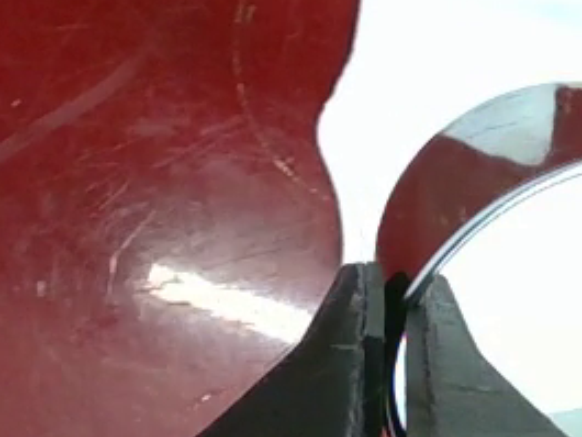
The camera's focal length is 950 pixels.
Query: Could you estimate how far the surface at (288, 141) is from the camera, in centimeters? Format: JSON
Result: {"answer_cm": 19}
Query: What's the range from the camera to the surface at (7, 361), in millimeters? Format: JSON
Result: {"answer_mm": 212}
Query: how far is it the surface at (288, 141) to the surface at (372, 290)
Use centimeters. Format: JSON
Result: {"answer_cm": 7}
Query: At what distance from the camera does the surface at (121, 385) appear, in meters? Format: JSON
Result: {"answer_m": 0.21}
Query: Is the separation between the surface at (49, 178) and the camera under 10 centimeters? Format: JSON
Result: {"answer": false}
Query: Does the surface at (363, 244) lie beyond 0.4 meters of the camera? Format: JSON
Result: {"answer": false}
